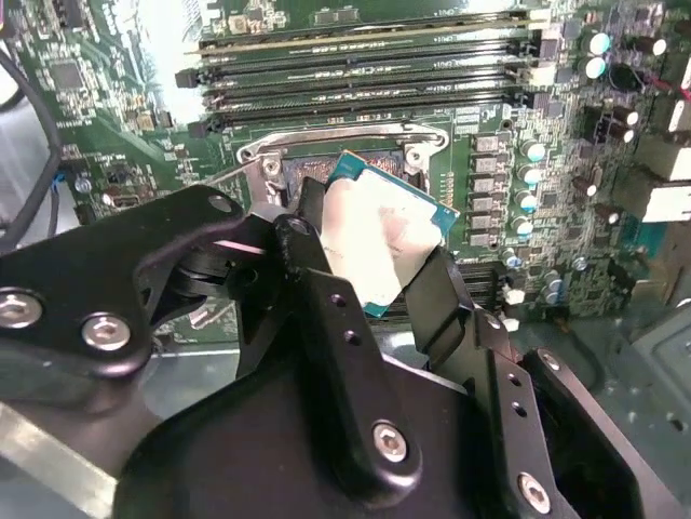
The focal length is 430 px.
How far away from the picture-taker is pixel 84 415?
0.058 metres

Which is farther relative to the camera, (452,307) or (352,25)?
(352,25)

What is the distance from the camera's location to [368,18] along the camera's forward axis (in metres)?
0.182

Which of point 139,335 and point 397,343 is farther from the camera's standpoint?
point 397,343

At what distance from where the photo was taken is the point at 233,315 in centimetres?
26.7

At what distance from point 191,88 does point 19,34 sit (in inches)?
3.14

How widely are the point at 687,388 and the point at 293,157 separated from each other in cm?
20.5

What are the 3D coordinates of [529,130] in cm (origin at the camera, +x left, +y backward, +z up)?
(-9.0, -20.7, 6.2)

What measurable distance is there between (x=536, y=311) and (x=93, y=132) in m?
0.266

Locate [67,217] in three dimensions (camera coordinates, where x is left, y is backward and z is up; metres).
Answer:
(0.161, -0.247, 0.023)

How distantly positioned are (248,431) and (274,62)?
170 millimetres

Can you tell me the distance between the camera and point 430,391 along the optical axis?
0.087m

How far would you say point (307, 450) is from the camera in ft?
0.207

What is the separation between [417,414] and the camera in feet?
0.260

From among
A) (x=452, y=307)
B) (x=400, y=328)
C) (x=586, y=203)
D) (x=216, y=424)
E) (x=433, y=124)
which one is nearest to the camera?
(x=216, y=424)

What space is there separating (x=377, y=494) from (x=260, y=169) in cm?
17.7

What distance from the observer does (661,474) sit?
184 millimetres

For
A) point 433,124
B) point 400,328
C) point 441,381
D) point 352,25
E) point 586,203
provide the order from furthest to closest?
1. point 400,328
2. point 586,203
3. point 433,124
4. point 352,25
5. point 441,381

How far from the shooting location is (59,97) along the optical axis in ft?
0.655

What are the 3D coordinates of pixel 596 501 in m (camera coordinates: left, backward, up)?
(-0.052, -0.087, -0.050)

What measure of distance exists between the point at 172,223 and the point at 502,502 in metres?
0.079

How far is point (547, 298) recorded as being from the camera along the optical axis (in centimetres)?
24.9

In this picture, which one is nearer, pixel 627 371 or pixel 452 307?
pixel 452 307
